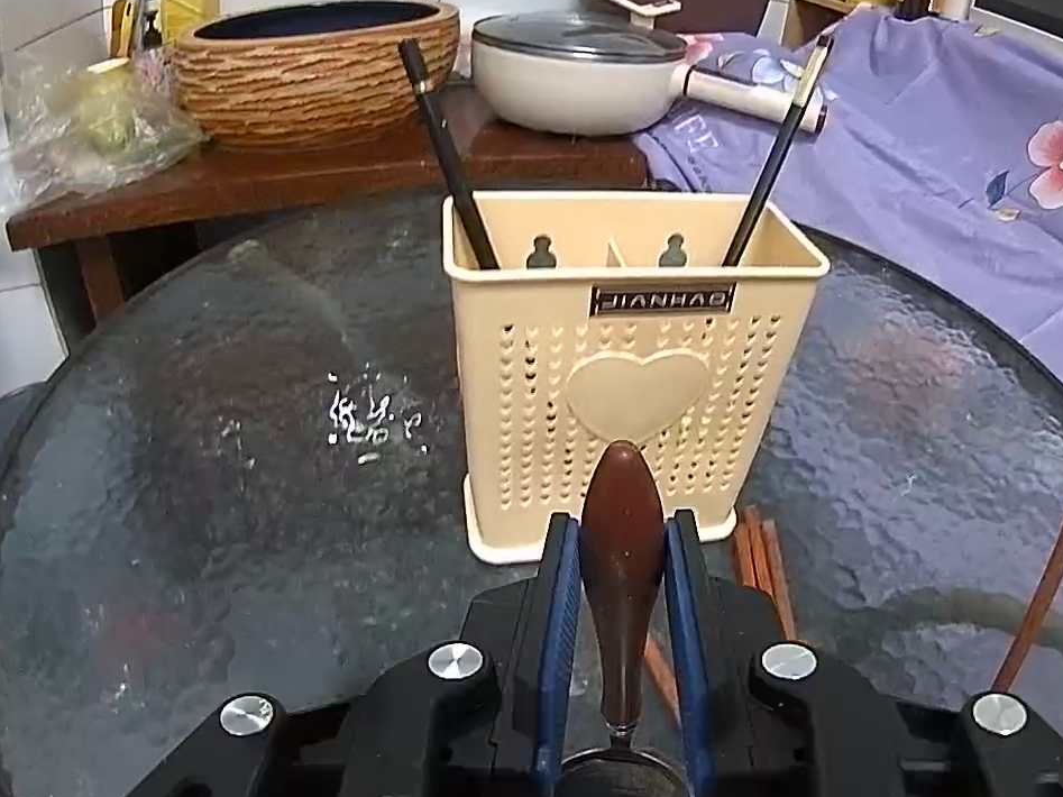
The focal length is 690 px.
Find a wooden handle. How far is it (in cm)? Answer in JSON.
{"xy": [624, 518], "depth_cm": 10.9}
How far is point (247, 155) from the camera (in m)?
0.696
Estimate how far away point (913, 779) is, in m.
0.062
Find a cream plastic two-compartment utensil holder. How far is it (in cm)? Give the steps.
Position in the image: (593, 350)
Edges: (459, 381), (792, 351)
Apparent span = √((792 - 459)² + (381 - 351)²) = 334 px
Actual span ≈ 13.0 cm
Distance = focal length · actual span / apparent span = 690 · 13.0 / 334 = 26.9 cm
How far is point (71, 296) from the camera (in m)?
0.673
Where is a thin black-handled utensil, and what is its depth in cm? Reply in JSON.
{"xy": [405, 51], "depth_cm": 23.7}
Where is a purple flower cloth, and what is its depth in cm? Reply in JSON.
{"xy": [992, 167], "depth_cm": 81.7}
